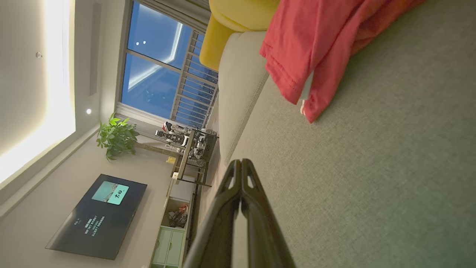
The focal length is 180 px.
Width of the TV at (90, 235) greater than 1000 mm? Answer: no
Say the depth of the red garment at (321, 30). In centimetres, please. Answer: That's 15.2 cm.
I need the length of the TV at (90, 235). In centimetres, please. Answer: I'd put the TV at (90, 235) at 105.4 cm.
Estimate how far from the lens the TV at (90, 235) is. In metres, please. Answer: Approximately 2.082 m.
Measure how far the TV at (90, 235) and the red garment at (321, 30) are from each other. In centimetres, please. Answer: Best guess: 293.0 cm.
